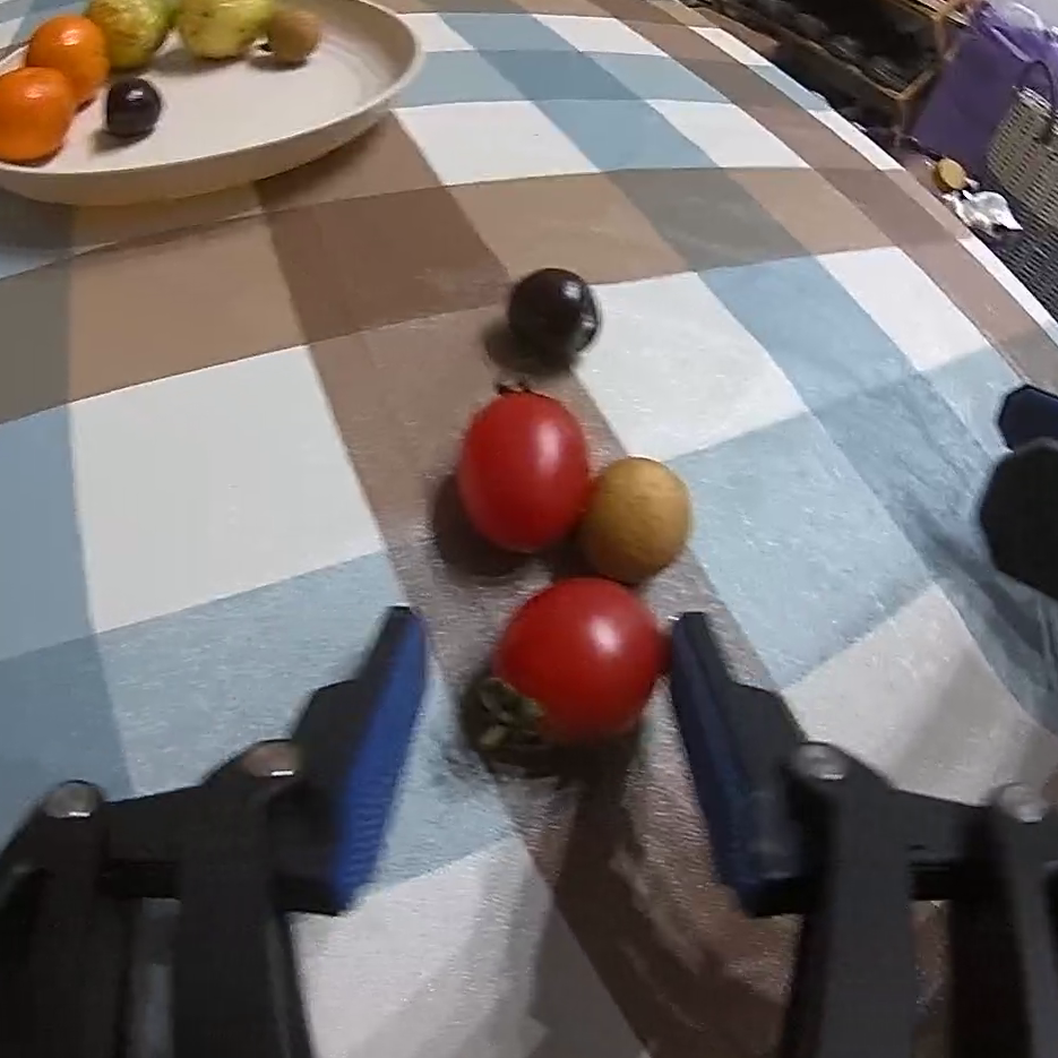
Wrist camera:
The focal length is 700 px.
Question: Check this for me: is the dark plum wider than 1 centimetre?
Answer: Yes.

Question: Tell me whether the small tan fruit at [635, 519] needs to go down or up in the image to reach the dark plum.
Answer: Up.

